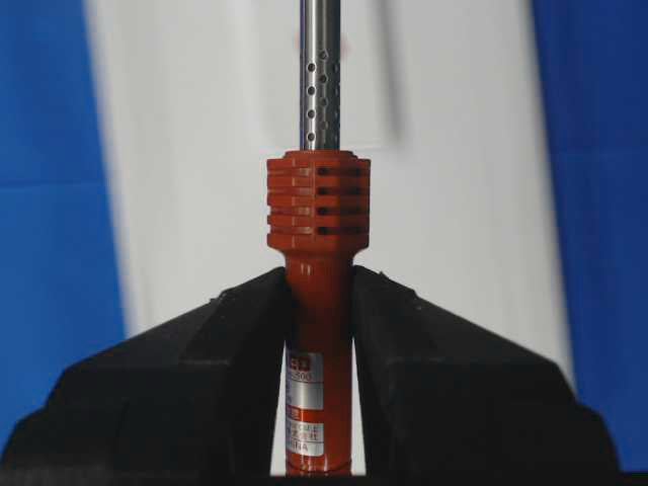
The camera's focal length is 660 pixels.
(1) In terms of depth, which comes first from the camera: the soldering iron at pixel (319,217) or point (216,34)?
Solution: the soldering iron at pixel (319,217)
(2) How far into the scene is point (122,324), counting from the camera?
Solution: 333 mm
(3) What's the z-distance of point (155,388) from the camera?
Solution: 78 mm
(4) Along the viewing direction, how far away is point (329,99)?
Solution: 154 mm
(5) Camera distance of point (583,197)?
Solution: 356 mm
